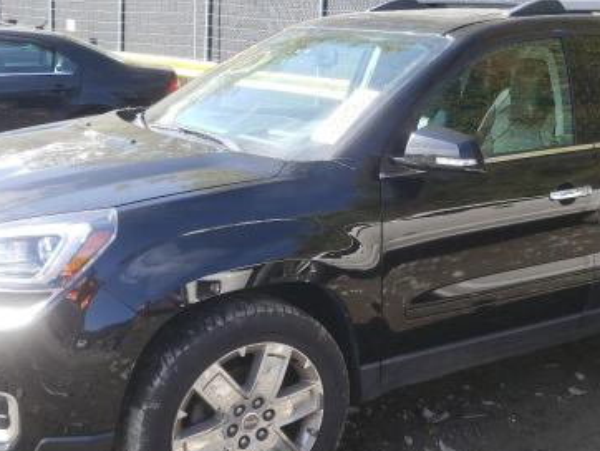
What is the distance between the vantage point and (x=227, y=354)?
306 cm

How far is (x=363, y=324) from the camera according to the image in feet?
11.2

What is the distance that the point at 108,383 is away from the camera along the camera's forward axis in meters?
2.91

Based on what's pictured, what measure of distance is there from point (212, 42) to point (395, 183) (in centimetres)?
1116

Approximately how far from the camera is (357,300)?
3.35 metres

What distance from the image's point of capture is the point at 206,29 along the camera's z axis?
14.1 meters

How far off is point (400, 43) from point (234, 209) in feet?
3.94

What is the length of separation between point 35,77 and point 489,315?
20.8ft

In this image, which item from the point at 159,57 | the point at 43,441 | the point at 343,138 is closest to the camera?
the point at 43,441

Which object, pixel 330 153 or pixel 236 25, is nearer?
pixel 330 153

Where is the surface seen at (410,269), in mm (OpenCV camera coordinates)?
(419, 167, 3454)

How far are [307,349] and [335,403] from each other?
0.27 meters

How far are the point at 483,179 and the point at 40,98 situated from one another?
621 centimetres

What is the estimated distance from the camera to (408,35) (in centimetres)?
388

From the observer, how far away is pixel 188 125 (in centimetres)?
405

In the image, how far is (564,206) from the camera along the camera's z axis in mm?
3831

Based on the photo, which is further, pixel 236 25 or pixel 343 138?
pixel 236 25

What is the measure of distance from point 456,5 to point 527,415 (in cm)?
209

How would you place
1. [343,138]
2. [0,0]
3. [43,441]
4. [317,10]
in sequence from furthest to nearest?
[0,0] → [317,10] → [343,138] → [43,441]

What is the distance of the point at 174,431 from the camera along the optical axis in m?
3.03

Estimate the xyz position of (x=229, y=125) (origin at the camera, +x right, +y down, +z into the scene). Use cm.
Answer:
(-30, -42, 393)

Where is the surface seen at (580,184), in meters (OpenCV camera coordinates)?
(1.21, -0.18, 3.87)

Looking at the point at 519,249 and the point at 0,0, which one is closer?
the point at 519,249
